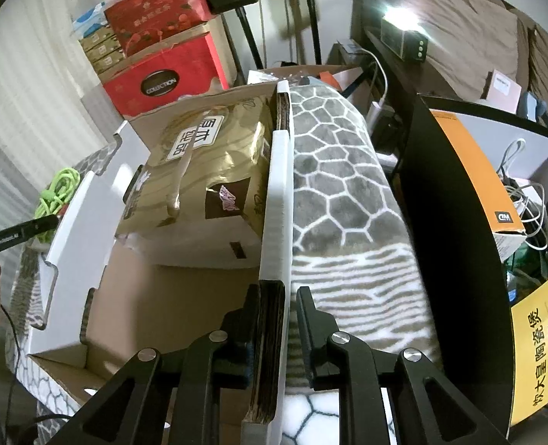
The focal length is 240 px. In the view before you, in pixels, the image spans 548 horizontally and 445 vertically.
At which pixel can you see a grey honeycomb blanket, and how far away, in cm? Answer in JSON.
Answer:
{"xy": [334, 167], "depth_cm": 19.6}

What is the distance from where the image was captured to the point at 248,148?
0.431ft

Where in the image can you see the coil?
(59,190)

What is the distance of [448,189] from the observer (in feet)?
0.454

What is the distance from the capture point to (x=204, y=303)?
0.147 m

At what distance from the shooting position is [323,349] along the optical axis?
0.073 meters

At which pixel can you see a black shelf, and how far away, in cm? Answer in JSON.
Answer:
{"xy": [449, 225], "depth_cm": 13.8}

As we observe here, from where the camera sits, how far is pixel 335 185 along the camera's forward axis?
0.607 feet

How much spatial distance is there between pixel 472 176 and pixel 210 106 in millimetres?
215

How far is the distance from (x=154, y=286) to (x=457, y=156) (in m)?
0.238

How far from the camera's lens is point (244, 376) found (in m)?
0.062

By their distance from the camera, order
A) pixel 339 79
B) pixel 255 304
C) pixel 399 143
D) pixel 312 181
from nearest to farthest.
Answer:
pixel 255 304 < pixel 312 181 < pixel 399 143 < pixel 339 79

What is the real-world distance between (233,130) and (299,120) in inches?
5.00

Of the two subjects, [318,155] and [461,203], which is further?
[318,155]

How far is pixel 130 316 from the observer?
14.9 cm

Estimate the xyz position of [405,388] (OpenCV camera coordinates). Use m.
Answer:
(0.039, 0.050, 0.050)

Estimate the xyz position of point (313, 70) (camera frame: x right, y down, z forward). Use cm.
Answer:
(11.7, -46.3, 60.4)

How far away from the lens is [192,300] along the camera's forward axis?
15.0 centimetres

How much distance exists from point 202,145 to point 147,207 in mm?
51

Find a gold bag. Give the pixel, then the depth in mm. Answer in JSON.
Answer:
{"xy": [207, 167], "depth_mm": 127}

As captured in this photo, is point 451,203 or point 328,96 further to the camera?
point 328,96
